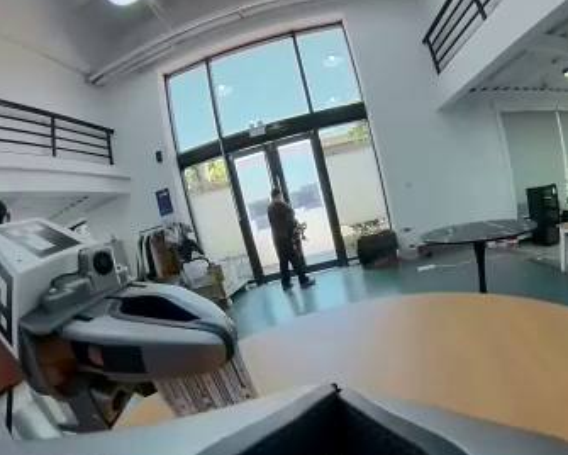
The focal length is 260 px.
- I'm wondering how far the surface at (x=504, y=197) is from the surface at (x=222, y=214).
- The distance from the surface at (x=222, y=214) to the surface at (x=504, y=197) is 487 centimetres.
- does the surface at (x=222, y=214) exceed 600 centimetres in distance from the camera
(yes/no)
- No.
- Determine the distance from the surface at (x=222, y=163) to the surface at (x=540, y=111).
- The surface at (x=540, y=111) lies at a distance from the surface at (x=222, y=163) of about 588 centimetres.
- Distance of the surface at (x=540, y=111) from the lens?
- The surface at (x=540, y=111) lies at roughly 313 centimetres from the camera.
- Does the camera see the surface at (x=314, y=174) at a greater distance than the surface at (x=489, y=364)? (yes/no)
- Yes.
- Determine the distance from the surface at (x=314, y=174) to the surface at (x=489, y=364).
- The straight-line distance between the surface at (x=314, y=174) and the surface at (x=489, y=364) is 411 centimetres.
- Depth estimate for the surface at (x=222, y=163), please.
- The distance between the camera and the surface at (x=222, y=163) comes out to 449 centimetres.
- depth from camera for the surface at (x=504, y=197)
- From the viewpoint of this photo, the surface at (x=504, y=197) is 332 centimetres away.
